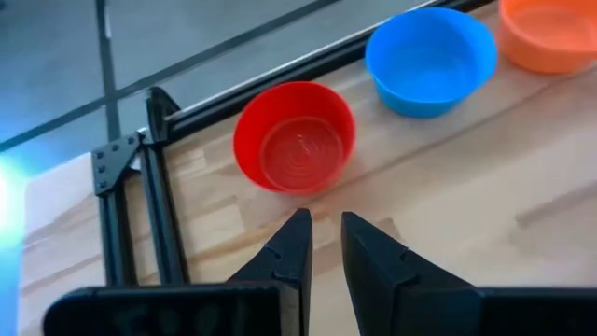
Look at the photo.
The approach-axis offset between the TCP and the red mini bowl located at 293,141 is 229 mm.
The TCP reaches the orange mini bowl located at 548,27 after a tool-frame translation of 258 mm to the right, 91 mm up and 264 mm forward.
The off-center distance of the red mini bowl located at 293,141 from the gripper centerline is 20 mm to the left.
